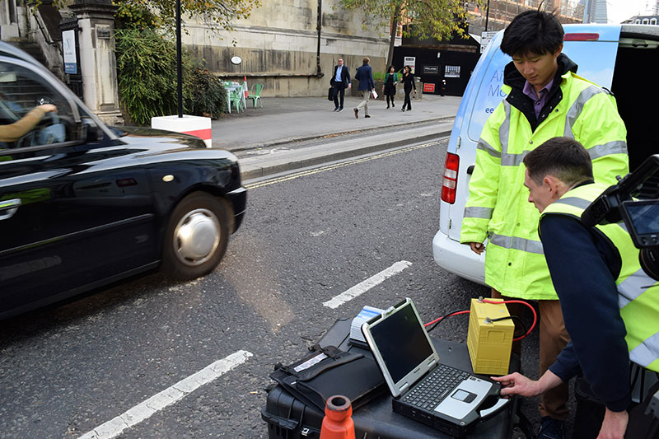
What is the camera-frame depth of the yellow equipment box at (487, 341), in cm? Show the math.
Edges: (495, 298), (486, 375)
Physical span across the line of sight ≈ 36.5 cm
Span in pixels = √((495 - 486)² + (375 - 298)²) = 78 px
Focal length ≈ 570 px
Distance from the camera = focal length × physical span / span in pixels = 570 × 36.5 / 78 = 266.7 cm
